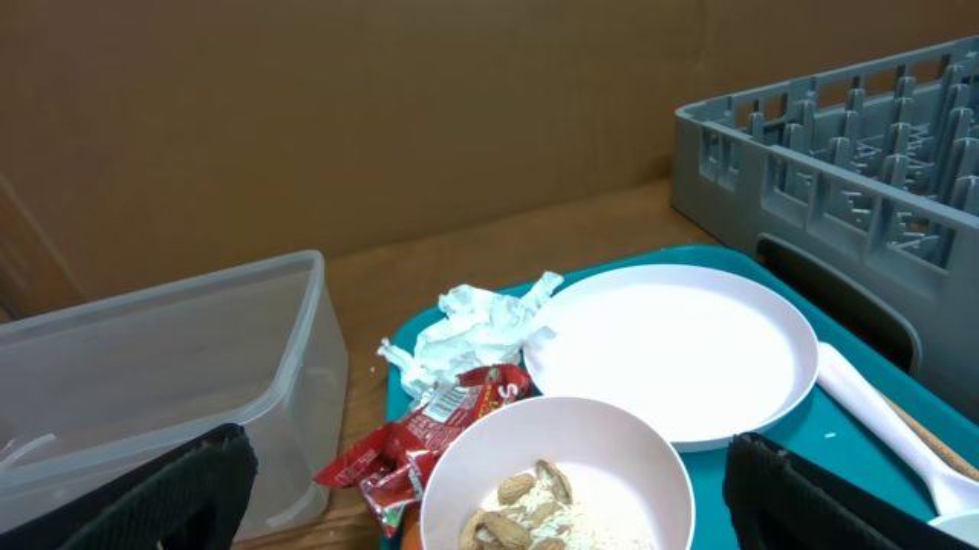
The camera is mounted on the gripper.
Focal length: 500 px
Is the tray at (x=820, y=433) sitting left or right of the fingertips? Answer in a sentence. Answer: Relative to my fingers, the tray at (x=820, y=433) is on my right.
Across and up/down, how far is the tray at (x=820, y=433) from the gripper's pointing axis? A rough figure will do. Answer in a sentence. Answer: The sideways and vertical offset from the gripper's axis to the tray at (x=820, y=433) is 18 centimetres to the right and 12 centimetres down.
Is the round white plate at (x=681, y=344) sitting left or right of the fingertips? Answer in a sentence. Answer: Relative to my fingers, the round white plate at (x=681, y=344) is on my right.
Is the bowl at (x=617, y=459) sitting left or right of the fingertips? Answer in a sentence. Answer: Relative to my fingers, the bowl at (x=617, y=459) is on my right.
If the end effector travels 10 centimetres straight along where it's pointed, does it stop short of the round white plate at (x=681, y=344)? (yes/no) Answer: yes
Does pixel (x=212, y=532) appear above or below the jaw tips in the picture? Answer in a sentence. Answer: Pixel (x=212, y=532) appears below the jaw tips in the picture.
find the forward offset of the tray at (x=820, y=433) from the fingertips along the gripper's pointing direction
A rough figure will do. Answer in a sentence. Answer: Ignoring sideways offset, the tray at (x=820, y=433) is ahead of the fingertips along the gripper's pointing direction by 13 centimetres.
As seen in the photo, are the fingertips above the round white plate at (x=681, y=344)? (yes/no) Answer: No.
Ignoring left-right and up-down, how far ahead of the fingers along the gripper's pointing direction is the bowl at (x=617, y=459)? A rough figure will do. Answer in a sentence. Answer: Looking down the gripper's axis, the fingertips are behind the bowl at (x=617, y=459) by 12 centimetres.
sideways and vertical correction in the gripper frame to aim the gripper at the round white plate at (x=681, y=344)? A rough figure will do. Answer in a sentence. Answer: The in-plane displacement from the gripper axis to the round white plate at (x=681, y=344) amounts to 13 centimetres to the right and 12 centimetres down.
